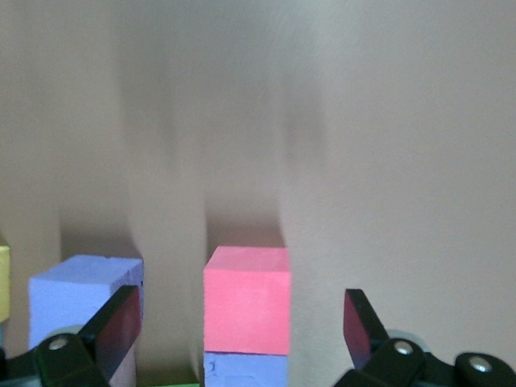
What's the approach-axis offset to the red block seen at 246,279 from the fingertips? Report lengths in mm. 68 millimetres.
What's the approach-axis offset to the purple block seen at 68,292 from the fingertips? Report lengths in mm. 76 millimetres.
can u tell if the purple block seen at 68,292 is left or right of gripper Left.
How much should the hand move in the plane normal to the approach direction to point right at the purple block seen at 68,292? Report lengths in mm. Left by 127 millimetres; down by 27 millimetres.
